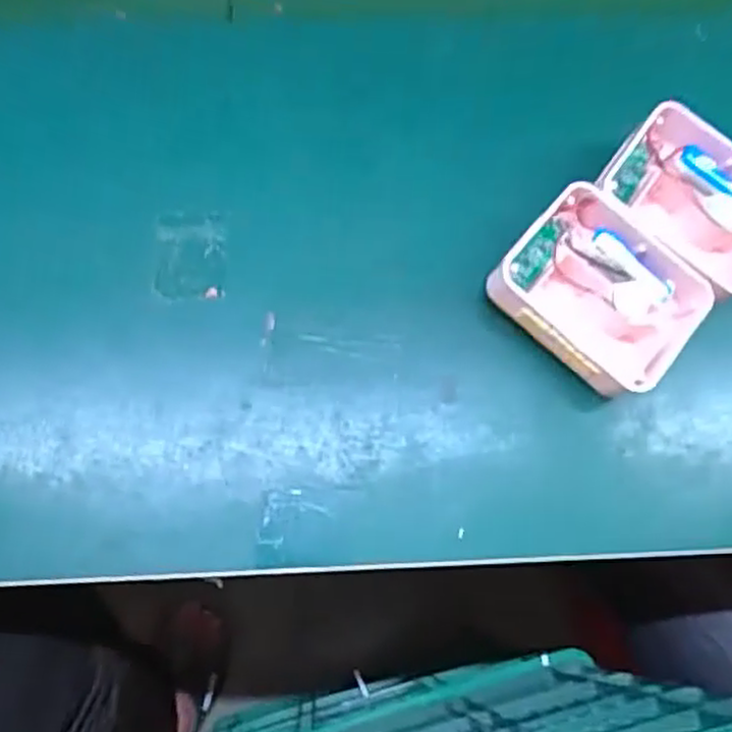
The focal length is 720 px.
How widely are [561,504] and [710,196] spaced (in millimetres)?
250

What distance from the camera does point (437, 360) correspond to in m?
0.520

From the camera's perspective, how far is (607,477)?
0.503m

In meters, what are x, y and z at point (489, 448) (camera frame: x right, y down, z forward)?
(0.085, 0.057, 0.508)

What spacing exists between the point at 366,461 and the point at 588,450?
15.4cm

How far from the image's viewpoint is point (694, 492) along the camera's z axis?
50.9 cm

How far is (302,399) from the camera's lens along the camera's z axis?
508 mm

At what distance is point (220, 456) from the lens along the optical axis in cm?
49.8

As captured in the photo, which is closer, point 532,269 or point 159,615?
point 532,269

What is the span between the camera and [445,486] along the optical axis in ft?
1.634

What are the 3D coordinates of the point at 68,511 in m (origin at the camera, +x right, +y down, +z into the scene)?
(-0.199, 0.098, 0.481)

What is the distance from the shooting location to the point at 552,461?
1.653 ft

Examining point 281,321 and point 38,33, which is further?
point 38,33

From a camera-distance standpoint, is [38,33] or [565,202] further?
[38,33]

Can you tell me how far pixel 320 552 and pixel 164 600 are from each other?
2.389 ft

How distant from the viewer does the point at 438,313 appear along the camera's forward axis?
526 millimetres

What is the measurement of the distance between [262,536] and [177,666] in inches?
28.94

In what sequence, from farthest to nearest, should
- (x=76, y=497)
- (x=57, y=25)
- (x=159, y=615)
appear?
(x=159, y=615) > (x=57, y=25) > (x=76, y=497)

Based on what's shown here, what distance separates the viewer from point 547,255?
517 millimetres

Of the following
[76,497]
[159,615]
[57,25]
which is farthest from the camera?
[159,615]

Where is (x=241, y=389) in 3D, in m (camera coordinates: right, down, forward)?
(-0.088, 0.017, 0.510)

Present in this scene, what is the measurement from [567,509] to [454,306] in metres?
0.159

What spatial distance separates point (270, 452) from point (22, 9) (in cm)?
47.5
